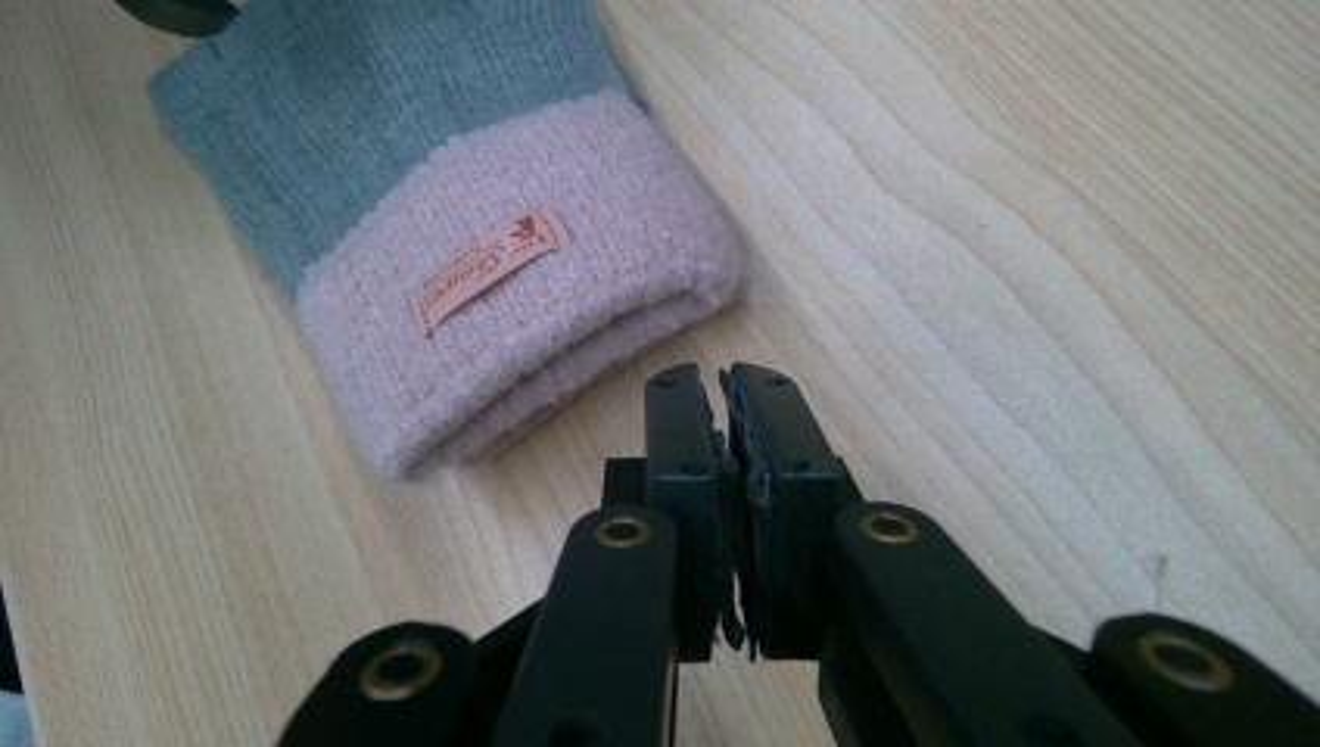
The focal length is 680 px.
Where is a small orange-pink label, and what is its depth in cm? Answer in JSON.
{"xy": [533, 234], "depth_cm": 12.6}
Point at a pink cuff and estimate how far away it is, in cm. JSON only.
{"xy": [443, 393], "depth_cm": 12.0}
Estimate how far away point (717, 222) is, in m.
0.143
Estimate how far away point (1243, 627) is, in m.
0.122
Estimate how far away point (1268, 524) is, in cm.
12.6
